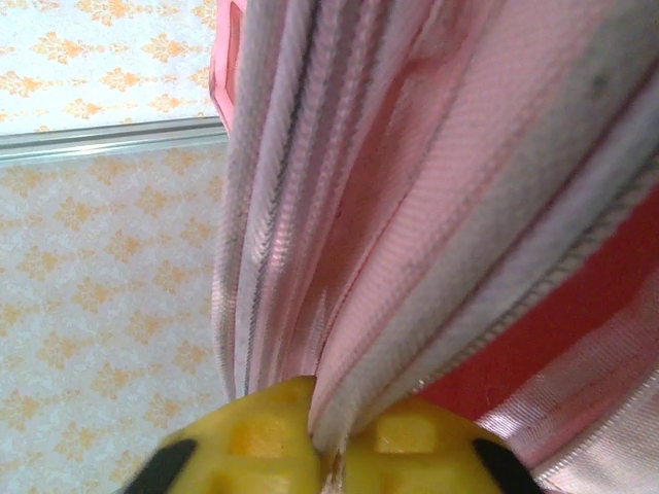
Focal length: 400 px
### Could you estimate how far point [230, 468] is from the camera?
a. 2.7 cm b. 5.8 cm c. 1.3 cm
b.

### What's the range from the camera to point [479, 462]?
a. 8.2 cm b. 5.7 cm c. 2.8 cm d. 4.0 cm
b.

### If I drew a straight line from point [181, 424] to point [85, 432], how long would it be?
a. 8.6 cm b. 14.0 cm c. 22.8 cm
b.

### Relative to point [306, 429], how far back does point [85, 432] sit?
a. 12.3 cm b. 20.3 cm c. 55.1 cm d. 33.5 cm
c.

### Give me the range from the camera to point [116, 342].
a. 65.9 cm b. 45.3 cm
a.

